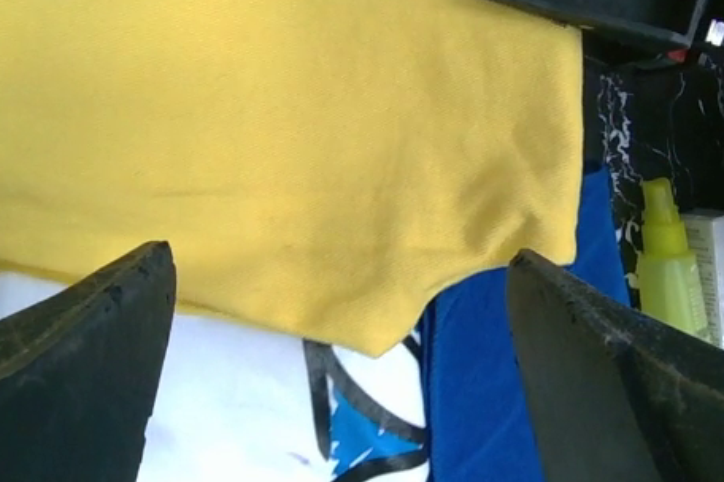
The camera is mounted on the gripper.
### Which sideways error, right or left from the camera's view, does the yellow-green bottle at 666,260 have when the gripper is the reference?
Right

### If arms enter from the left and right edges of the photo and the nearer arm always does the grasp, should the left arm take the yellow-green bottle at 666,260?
No

